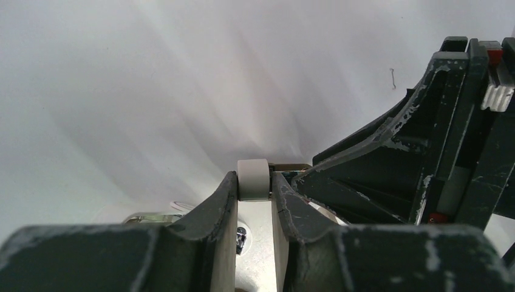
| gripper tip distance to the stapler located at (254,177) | 2 centimeters |
